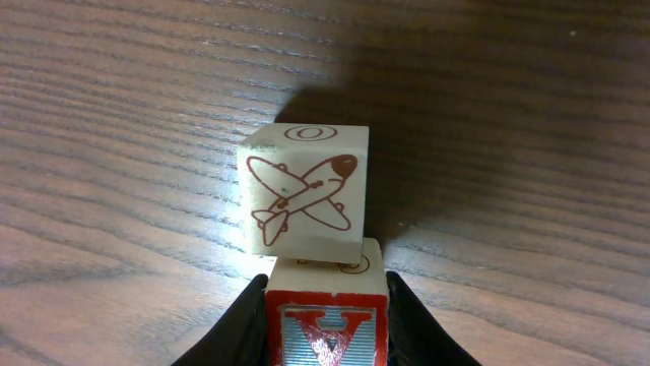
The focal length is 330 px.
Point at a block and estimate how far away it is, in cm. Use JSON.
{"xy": [326, 296], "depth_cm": 7.4}
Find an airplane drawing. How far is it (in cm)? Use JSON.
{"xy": [306, 191], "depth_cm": 7.5}
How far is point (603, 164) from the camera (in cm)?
9.4
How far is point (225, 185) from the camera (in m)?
0.113
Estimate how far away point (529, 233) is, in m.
0.103
